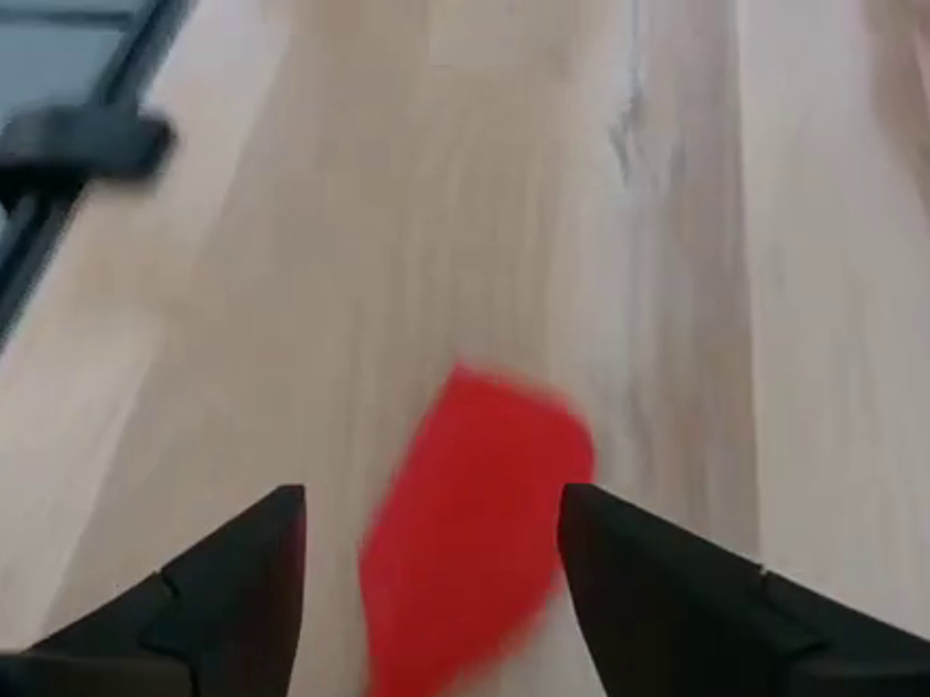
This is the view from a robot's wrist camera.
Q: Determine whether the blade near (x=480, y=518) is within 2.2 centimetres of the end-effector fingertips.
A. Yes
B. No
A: B
